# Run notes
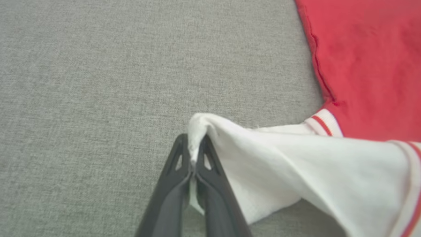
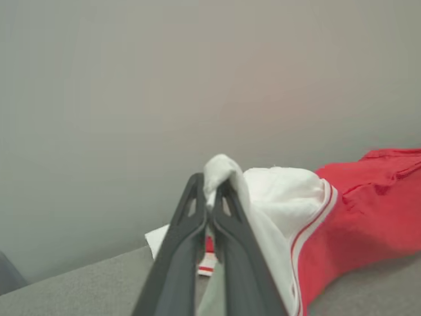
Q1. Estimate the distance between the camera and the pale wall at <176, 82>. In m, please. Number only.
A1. 0.429

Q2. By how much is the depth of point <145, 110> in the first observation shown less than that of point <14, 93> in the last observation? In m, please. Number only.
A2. 0.223

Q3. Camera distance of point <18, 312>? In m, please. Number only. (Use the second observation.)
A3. 0.262

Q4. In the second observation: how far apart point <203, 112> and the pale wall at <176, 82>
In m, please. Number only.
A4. 0.068

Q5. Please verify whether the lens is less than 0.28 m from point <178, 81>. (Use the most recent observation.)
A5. No

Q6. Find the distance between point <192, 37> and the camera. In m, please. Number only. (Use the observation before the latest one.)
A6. 0.199

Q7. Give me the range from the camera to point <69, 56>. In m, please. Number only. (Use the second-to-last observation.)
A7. 0.166

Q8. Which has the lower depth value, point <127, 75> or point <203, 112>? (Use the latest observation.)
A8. point <127, 75>

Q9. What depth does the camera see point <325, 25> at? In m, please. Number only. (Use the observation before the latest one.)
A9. 0.233

